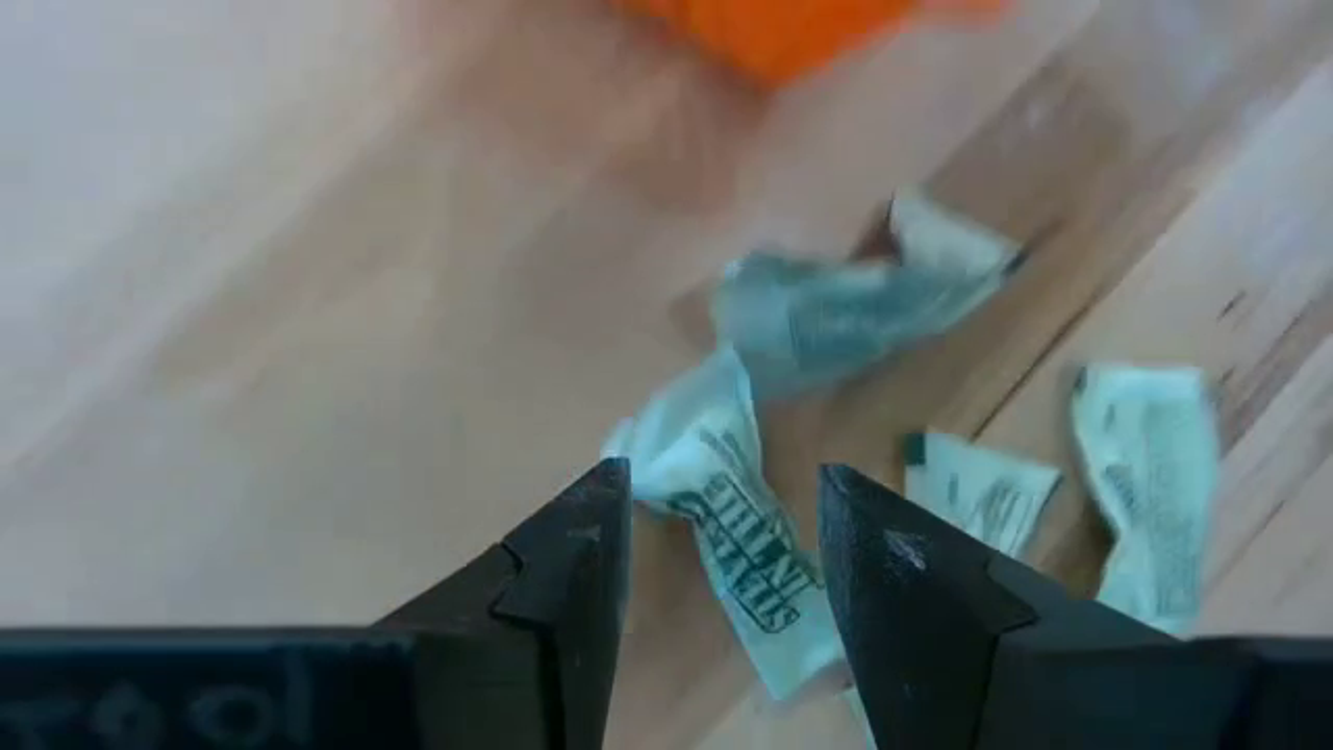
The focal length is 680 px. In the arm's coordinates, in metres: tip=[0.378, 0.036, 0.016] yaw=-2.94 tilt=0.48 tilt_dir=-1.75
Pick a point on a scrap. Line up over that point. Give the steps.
Scrap: pixel (727, 519)
Spot straight below the gripper: (730, 498)
Gap right in the image: about -0.001 m
Gap up in the image: about -0.004 m
Image right, in the arm's axes = (cos(yaw), sin(yaw)) = (cos(-2.94), sin(-2.94)) = (-0.980, -0.200)
Image up, in the arm's axes = (-sin(yaw), cos(yaw)) = (0.200, -0.980)
Move = gap right * image right + gap up * image up = -0.001 * (-0.980, -0.200) + (-0.004) * (0.200, -0.980) = (0.000, 0.004) m
Goal = tip + move = (0.378, 0.036) + (0.000, 0.004) = (0.378, 0.040) m
Distance to move = sqrt(0.000^2 + 0.004^2) = 0.004 m
Lined up before moving (within 0.02 m)? 0.004 < 0.02, so yes
